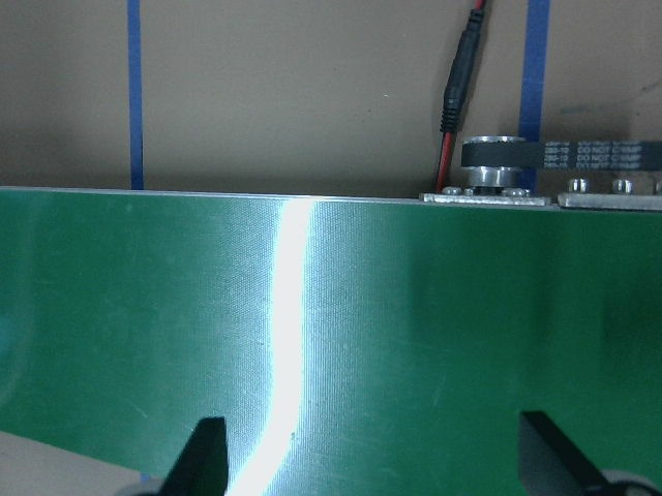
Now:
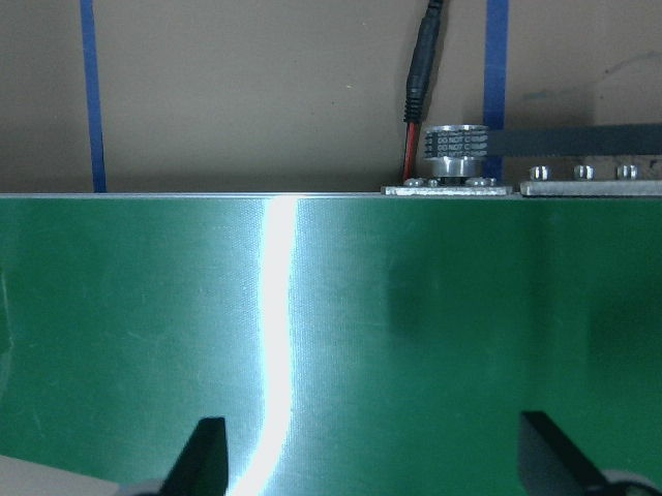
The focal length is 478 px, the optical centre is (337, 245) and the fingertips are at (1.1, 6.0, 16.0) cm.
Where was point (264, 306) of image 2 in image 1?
[274, 304]
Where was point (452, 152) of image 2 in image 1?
[490, 162]
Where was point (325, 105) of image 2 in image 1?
[361, 113]
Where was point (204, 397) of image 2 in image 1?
[209, 391]
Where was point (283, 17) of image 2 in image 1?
[326, 26]
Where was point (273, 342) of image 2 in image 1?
[283, 340]
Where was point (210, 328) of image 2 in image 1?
[219, 324]
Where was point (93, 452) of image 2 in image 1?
[98, 438]
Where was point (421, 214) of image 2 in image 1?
[456, 221]
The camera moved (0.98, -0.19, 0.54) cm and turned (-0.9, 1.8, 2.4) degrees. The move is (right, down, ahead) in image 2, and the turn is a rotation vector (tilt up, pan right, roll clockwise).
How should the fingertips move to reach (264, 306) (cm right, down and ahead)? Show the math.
Same point in image 1: (274, 304)
Lens distortion: small
Without the rotation = (274, 304) rotated by (0.9, -1.8, -2.4) degrees = (261, 300)
Parallax in y = 300 - 306 = -6 px, too small to triangulate
Depth by eye: about 21.2 cm
Right of the camera = (x - centre x) * depth / focal length = (264 - 337) * 21.2 / 478 = -3.2 cm
Down from the camera = (y - centre y) * depth / focal length = (306 - 245) * 21.2 / 478 = 2.7 cm
From the fingertips = (right, down, depth) - fingertips = (-3.2, 2.7, 21.2) - (1.1, 6.0, 16.0) = (-4.3, -3.3, 5.2) cm
Between the fingers? no
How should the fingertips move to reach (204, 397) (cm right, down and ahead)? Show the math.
Same point in image 1: (209, 391)
Lens distortion: small
Without the rotation = (209, 391) rotated by (0.9, -1.8, -2.4) degrees = (200, 390)
Parallax in y = 390 - 397 = -7 px, too small to triangulate
Depth by eye: about 22.7 cm
Right of the camera = (x - centre x) * depth / focal length = (204 - 337) * 22.7 / 478 = -6.3 cm
Down from the camera = (y - centre y) * depth / focal length = (397 - 245) * 22.7 / 478 = 7.2 cm
From the fingertips = (right, down, depth) - fingertips = (-6.3, 7.2, 22.7) - (1.1, 6.0, 16.0) = (-7.4, 1.2, 6.7) cm
Between the fingers? no
